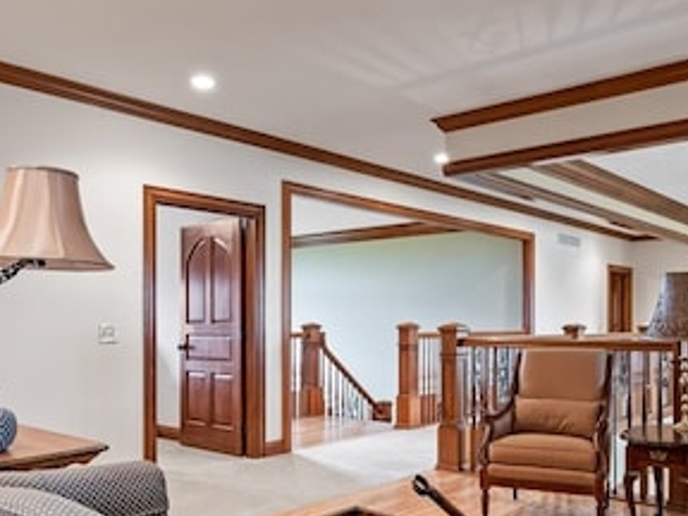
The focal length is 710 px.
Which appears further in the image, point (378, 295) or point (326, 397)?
point (378, 295)

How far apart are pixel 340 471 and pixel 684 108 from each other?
10.6ft

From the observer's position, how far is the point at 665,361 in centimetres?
555

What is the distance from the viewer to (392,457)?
559 centimetres

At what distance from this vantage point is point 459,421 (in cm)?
494

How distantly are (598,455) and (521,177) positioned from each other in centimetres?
288

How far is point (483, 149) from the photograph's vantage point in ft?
16.0

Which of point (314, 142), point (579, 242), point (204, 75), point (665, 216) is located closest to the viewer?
point (204, 75)

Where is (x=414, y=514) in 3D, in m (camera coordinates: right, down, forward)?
(0.41, 1.48, 3.92)

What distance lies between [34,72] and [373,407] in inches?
206

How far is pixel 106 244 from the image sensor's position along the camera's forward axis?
15.2 feet

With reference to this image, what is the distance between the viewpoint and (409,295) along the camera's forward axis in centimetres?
959

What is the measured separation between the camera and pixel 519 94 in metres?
4.51

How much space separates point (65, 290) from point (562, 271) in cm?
634

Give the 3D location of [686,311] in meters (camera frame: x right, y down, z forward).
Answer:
(1.75, 0.28, 3.48)

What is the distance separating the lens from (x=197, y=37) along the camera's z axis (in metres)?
3.77

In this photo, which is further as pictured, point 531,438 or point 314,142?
point 314,142

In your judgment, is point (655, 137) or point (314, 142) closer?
point (655, 137)

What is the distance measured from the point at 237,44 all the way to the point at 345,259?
21.3 feet

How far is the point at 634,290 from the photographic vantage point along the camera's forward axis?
1040cm

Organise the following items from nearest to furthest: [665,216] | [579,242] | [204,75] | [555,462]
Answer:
[555,462], [204,75], [665,216], [579,242]

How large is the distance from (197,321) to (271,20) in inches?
125

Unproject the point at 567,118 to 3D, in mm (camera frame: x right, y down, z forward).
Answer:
(1392, -845, 4433)
